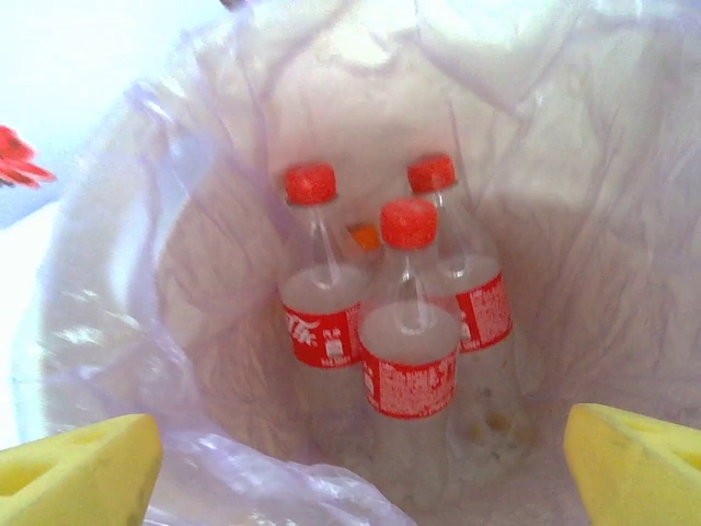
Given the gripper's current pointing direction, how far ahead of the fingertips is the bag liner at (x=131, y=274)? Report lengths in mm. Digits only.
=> 62
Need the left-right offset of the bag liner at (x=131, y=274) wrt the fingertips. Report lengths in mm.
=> left by 78
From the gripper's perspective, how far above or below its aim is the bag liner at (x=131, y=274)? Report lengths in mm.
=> up by 8
